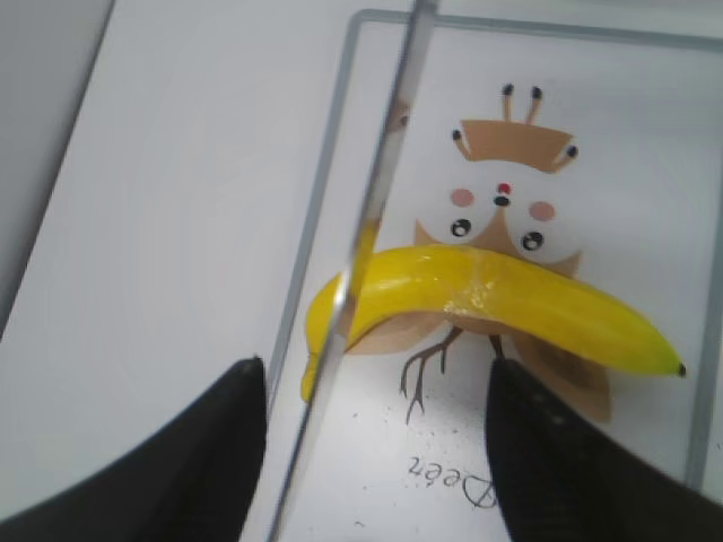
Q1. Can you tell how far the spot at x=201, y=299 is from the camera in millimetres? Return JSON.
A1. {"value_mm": 338}

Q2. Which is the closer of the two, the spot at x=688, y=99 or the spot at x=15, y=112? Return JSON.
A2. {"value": "spot at x=688, y=99"}

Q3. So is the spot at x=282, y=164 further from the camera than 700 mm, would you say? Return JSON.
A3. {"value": false}

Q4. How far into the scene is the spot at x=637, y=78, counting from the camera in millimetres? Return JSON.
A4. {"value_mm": 305}

